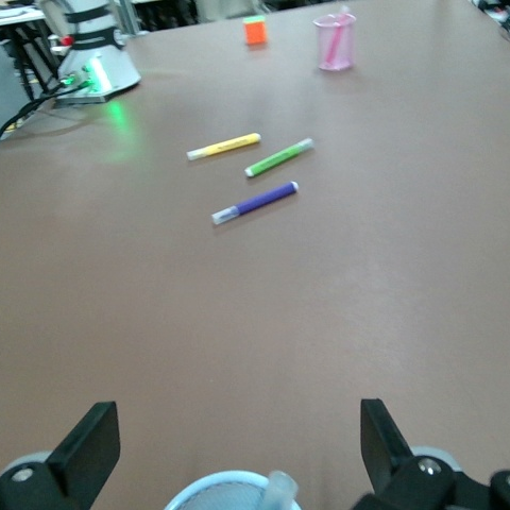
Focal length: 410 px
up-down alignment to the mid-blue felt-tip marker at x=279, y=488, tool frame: 68 millimetres down
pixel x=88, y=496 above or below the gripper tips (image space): below
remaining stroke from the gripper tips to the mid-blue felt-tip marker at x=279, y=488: 44 millimetres
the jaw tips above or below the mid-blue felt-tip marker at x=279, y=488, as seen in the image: above
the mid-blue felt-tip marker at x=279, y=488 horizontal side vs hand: right
